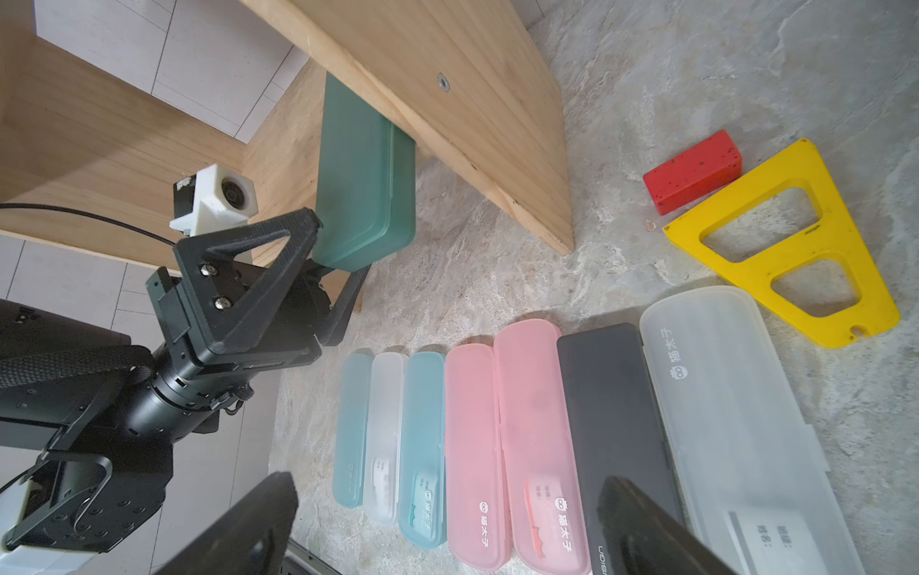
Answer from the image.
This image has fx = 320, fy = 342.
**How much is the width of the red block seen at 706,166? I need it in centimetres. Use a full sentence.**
To grasp the red block seen at 706,166, the gripper must open about 3.6cm.

